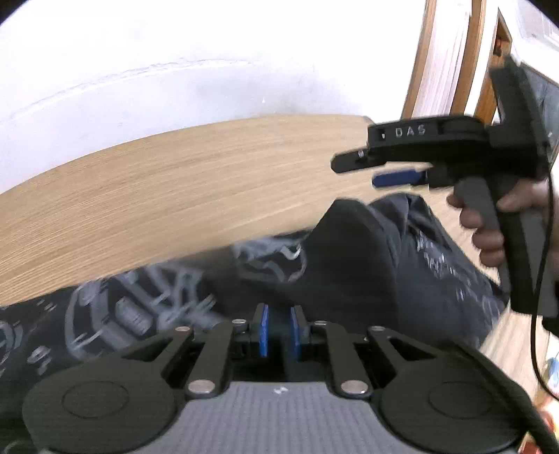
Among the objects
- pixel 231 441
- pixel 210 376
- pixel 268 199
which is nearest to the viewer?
pixel 231 441

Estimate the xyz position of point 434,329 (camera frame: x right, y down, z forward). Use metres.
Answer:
(0.151, 0.079, 0.221)

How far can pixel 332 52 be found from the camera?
660mm

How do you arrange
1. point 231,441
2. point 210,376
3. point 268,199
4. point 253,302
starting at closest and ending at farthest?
point 231,441
point 210,376
point 253,302
point 268,199

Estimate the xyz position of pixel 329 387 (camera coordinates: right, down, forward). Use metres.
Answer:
(0.012, 0.036, 0.062)

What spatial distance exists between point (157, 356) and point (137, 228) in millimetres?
252

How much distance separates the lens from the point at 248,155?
455 millimetres

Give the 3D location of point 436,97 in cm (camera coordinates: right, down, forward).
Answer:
(88.6, -88.1, 111.9)

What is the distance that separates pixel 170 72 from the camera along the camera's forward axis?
18.14 inches

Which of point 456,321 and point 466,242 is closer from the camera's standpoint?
point 456,321

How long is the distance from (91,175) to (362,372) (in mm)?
497

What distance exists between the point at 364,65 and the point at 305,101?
12.26 inches

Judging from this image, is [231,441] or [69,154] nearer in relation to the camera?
[231,441]

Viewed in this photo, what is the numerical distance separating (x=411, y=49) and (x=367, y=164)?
1.155 m

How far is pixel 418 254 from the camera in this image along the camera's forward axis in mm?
292

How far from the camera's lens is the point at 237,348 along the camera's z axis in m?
0.094

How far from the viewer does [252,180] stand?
1.268ft

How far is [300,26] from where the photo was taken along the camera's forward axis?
539 mm

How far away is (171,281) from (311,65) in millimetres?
763

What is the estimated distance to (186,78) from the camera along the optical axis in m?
0.495

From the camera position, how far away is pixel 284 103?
0.703m

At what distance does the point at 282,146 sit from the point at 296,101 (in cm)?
34.2

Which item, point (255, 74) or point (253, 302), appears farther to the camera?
point (255, 74)
